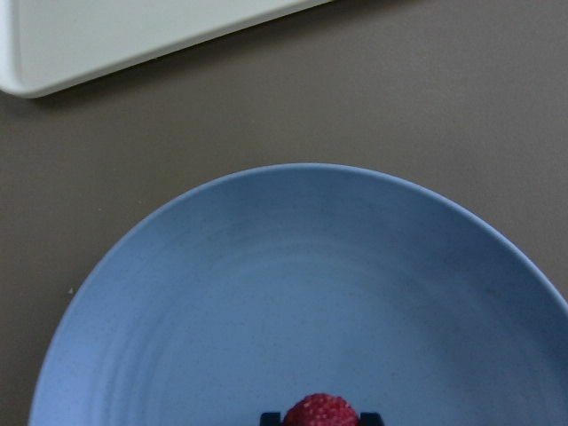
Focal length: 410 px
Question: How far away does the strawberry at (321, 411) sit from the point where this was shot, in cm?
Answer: 12.8

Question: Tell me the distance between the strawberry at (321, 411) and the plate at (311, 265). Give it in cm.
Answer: 7.4

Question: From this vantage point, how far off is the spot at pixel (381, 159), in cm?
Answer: 19.8

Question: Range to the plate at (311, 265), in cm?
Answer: 19.2

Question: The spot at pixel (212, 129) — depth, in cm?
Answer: 22.0

